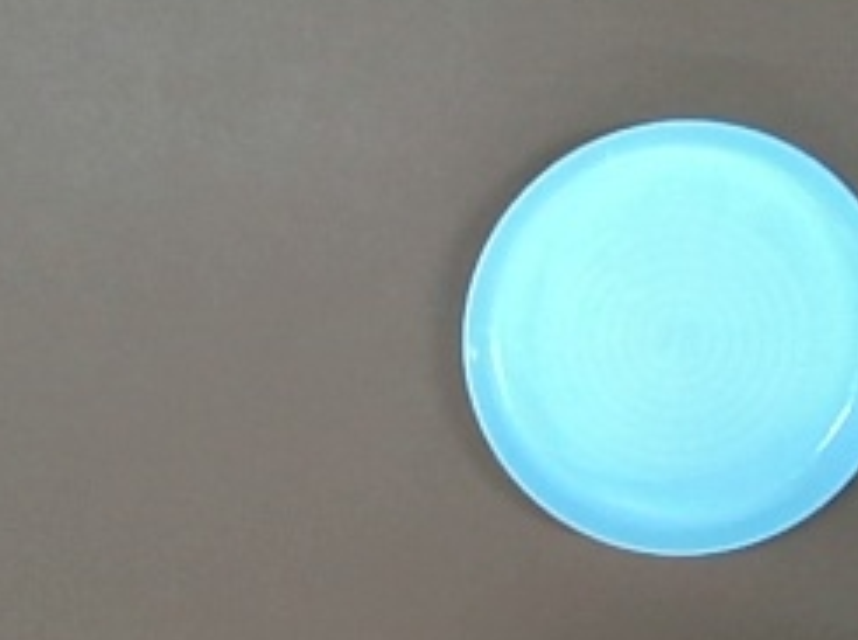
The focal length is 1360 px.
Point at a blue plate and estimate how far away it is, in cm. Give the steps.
Position in the image: (684, 316)
Endpoints: (529, 493), (841, 182)
Apparent size = sqrt((841 - 529)^2 + (493 - 182)^2) = 441 px
Actual size ≈ 18.6 cm
Depth = focal length * actual size / apparent size = 1360 * 18.6 / 441 = 57.4 cm
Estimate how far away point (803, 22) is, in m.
0.574
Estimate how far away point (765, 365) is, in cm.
58.7
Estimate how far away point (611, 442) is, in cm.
59.7
